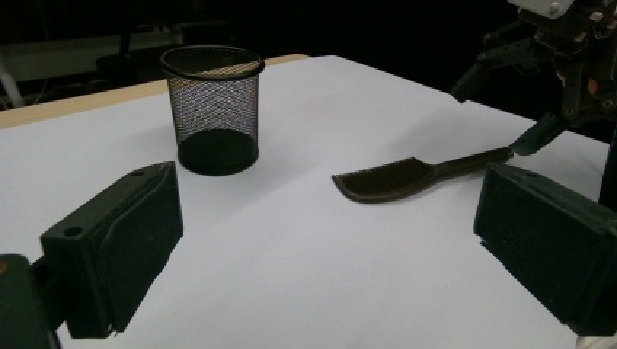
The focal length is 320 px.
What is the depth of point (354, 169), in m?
0.34
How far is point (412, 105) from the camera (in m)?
0.50
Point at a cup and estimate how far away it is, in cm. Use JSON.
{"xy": [214, 109], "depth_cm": 26.5}
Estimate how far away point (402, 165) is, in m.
0.34
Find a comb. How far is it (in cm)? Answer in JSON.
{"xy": [396, 178], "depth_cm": 32.1}
